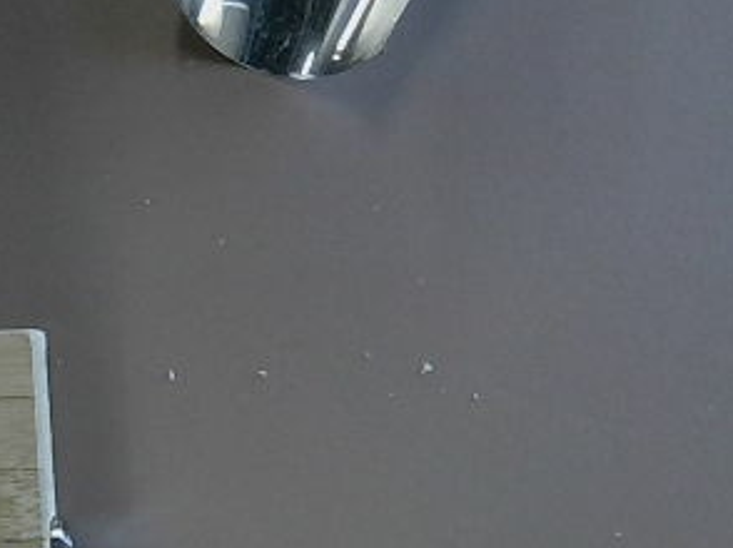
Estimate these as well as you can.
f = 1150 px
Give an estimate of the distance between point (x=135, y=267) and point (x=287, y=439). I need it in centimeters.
~7.4 cm.
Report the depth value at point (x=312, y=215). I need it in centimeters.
~36.8 cm.
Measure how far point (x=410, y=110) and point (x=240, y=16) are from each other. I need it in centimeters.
~6.1 cm.
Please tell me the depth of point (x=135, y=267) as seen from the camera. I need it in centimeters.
~36.3 cm.
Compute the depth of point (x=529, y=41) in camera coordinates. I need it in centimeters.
~37.5 cm.
